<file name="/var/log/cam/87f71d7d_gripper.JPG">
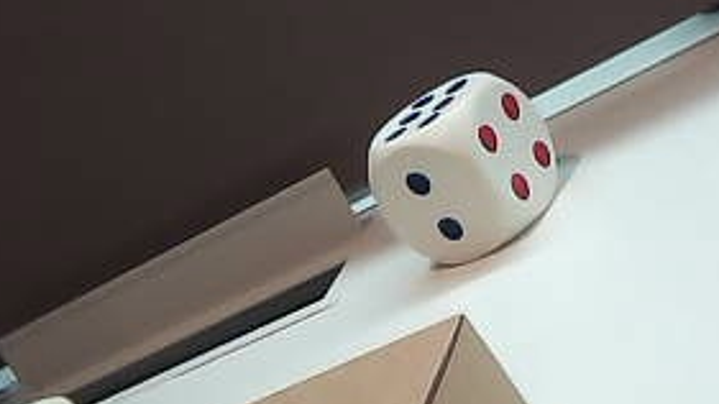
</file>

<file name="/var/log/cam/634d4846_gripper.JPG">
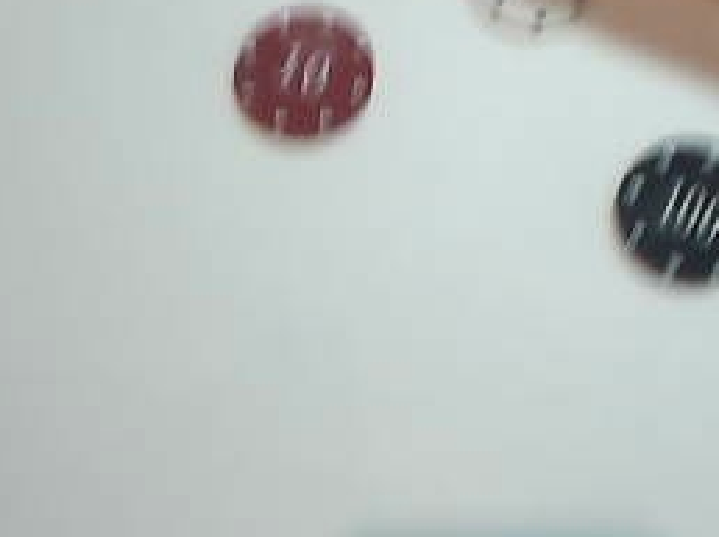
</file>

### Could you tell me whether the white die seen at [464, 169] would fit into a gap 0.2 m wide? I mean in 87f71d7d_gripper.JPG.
Yes

